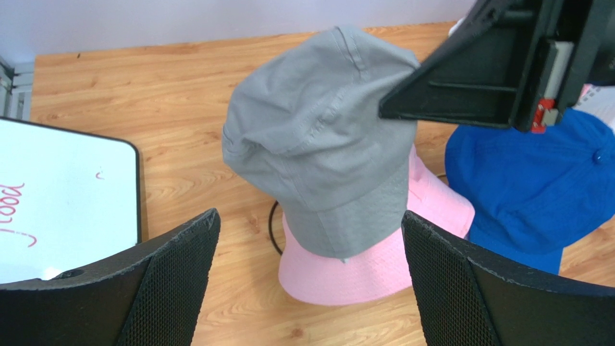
Question: Is the pink hat at pixel (376,279) at a smaller or larger distance from the camera than the grey hat at pixel (313,148)? Say closer or farther.
Answer: farther

Question: Is the robot's gripper left of the pink hat at pixel (376,279) in this frame? (Y/N)
Answer: Y

Question: Given the pink hat at pixel (376,279), is the grey hat at pixel (313,148) down or up from it in the picture?
Answer: up

